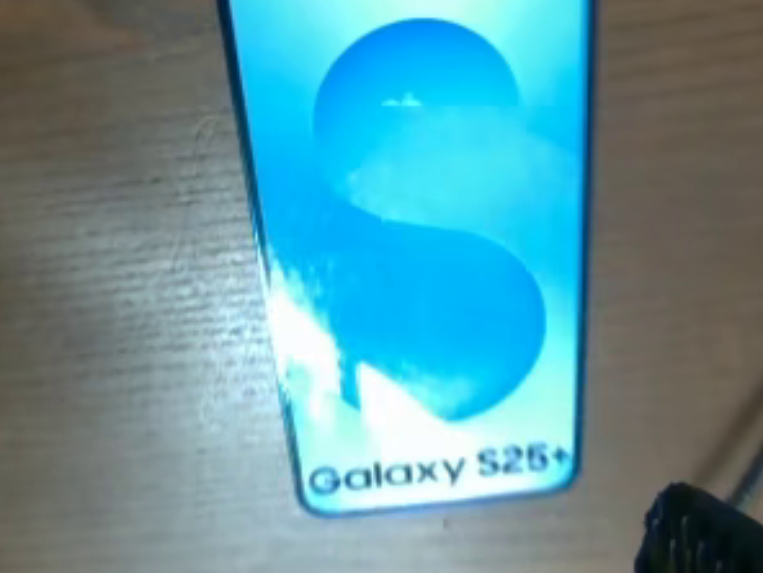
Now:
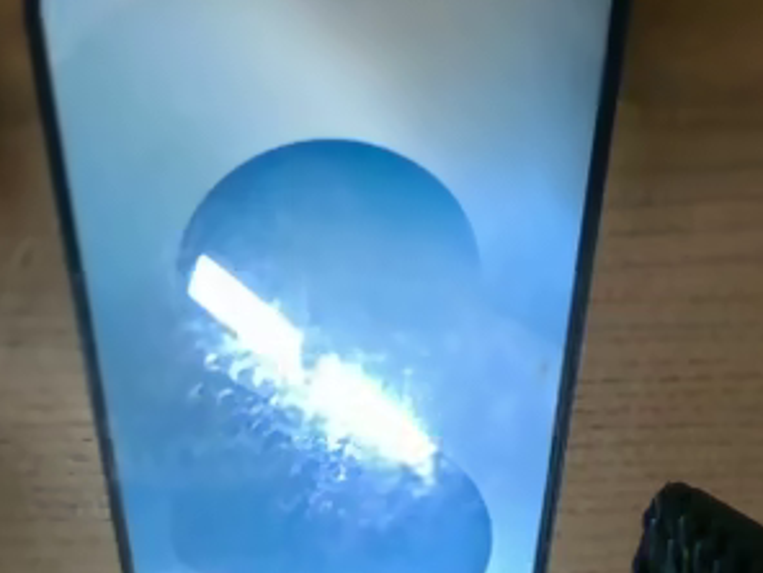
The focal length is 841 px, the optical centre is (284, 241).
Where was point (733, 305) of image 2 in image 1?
[697, 121]
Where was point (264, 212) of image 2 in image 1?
[370, 77]
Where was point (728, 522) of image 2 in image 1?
on the gripper
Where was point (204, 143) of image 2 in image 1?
[329, 31]
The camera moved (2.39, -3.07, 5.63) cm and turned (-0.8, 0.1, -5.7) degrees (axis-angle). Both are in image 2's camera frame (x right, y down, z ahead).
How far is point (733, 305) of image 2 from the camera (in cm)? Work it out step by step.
In image 1: (697, 121)
Lens distortion: small
Corrected for the turn = (697, 121) rotated by (0.8, -0.1, 5.7) degrees = (706, 151)
Parallax in y = 151 - 305 = -154 px
Pixels from centre = 151 - 241 = -90 px
Depth = (focal length × move down - pixels from centre × move ahead) / parallax = (841 × (-3.07) - (-90) × 5.63) / (-154) = (-2581.87 - (-506.7)) / (-154) = -2075.17 / (-154) = 13.5 cm
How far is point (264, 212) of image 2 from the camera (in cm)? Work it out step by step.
In image 1: (370, 77)
Lens distortion: small
Corrected for the turn = (370, 77) rotated by (0.8, -0.1, 5.7) degrees = (385, 74)
Parallax in y = 74 - 212 = -138 px
Pixels from centre = 74 - 241 = -167 px
Depth = (focal length × move down - pixels from centre × move ahead) / parallax = (841 × (-3.07) - (-167) × 5.63) / (-138) = (-2581.87 - (-940.21)) / (-138) = -1641.66 / (-138) = 11.9 cm
